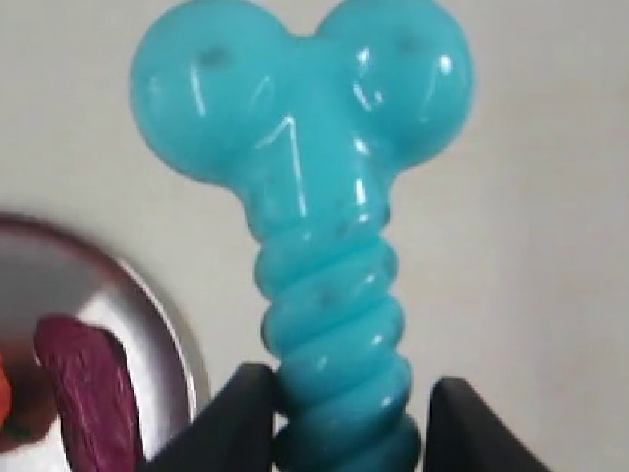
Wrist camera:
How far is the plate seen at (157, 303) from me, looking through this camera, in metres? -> 0.413 m.
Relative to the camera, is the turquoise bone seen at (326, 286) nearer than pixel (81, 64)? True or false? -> true
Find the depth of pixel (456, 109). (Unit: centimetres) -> Its depth is about 12.3 cm.
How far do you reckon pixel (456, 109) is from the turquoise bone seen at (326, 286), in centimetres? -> ~3.7 cm
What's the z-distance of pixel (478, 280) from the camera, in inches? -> 16.4 in from the camera.
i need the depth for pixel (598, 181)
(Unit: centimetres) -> 42.5 cm, roughly.
